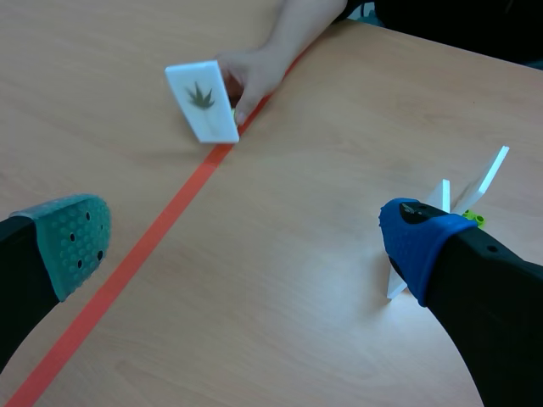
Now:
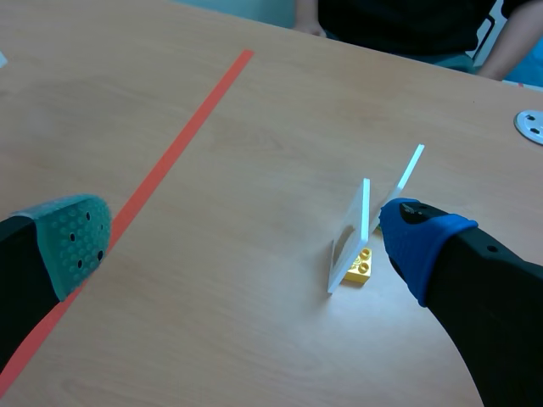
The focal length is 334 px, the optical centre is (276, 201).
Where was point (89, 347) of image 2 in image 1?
[142, 330]
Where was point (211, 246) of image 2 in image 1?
[266, 239]
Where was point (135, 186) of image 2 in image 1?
[190, 172]
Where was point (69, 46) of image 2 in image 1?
[130, 31]
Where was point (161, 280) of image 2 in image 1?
[214, 269]
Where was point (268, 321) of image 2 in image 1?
[323, 322]
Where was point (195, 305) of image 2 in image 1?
[248, 298]
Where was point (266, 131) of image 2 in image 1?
[325, 124]
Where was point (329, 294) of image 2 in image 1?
[389, 300]
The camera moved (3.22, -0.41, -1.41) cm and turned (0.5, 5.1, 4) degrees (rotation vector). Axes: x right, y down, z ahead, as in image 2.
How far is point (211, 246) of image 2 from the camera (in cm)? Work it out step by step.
Match in image 1: (266, 239)
Lens distortion: small
Corrected for the turn = (266, 239) rotated by (-0.5, -5.1, -4) degrees = (239, 244)
Disparity in x = 239 − 211 = 28 px
Pixels from centre = 239 − 276 = -37 px
Depth = (focal length × move right − pixels from centre × move ahead) ÷ disparity = (334 × 3.22 − (-37) × (-1.41)) ÷ 28 = (1075.48 − 52.17) ÷ 28 = 1023.31 ÷ 28 = 36.5 cm
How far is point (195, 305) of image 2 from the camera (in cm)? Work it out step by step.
Match in image 1: (248, 298)
Lens distortion: small
Corrected for the turn = (248, 298) rotated by (-0.5, -5.1, -4) degrees = (225, 305)
Disparity in x = 225 − 195 = 30 px
Pixels from centre = 225 − 276 = -51 px
Depth = (focal length × move right − pixels from centre × move ahead) ÷ disparity = (334 × 3.22 − (-51) × (-1.41)) ÷ 30 = (1075.48 − 71.91) ÷ 30 = 1003.57 ÷ 30 = 33.5 cm
